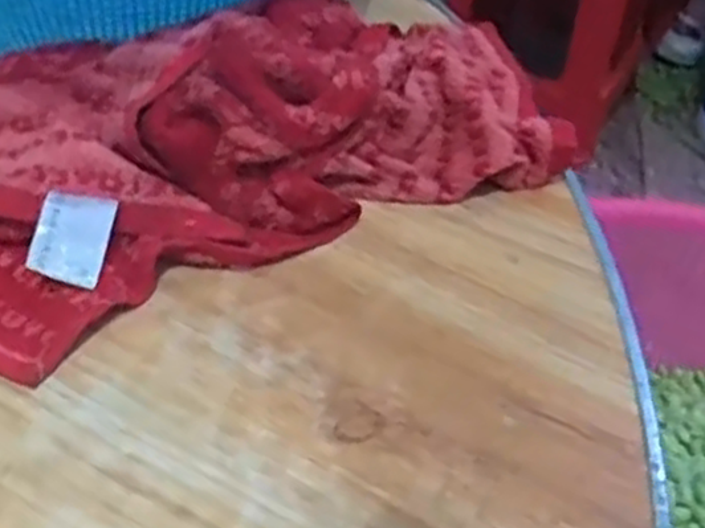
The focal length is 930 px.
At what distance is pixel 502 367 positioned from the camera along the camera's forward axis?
366 mm

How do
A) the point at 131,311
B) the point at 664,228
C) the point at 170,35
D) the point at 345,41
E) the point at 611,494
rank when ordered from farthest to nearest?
the point at 664,228, the point at 345,41, the point at 170,35, the point at 131,311, the point at 611,494

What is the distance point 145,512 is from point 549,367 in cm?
16.3

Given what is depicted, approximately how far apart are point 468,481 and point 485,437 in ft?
0.07

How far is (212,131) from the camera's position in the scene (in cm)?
38.6

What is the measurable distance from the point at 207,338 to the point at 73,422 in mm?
62

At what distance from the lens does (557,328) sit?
15.01 inches

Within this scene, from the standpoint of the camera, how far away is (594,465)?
336 millimetres

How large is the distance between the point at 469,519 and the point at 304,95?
18.4 cm

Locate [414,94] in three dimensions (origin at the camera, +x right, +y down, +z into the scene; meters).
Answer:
(0.028, -0.077, 0.432)

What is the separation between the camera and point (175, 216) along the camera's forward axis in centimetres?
39.0

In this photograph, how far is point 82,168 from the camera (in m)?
0.38

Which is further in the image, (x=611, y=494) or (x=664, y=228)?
(x=664, y=228)

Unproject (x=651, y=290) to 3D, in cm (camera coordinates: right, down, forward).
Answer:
(21.9, 2.0, 69.0)

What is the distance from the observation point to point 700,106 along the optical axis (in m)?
1.93

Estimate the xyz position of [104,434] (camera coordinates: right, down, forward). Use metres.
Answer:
(-0.090, 0.062, 0.331)

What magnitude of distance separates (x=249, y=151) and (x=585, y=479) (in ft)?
0.60

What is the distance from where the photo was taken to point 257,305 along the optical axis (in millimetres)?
379

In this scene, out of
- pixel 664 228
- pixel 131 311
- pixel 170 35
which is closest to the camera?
pixel 131 311

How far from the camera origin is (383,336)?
0.37 metres

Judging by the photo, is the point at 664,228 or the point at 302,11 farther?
the point at 664,228

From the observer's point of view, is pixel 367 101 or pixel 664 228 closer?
pixel 367 101

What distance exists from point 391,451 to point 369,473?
12 millimetres
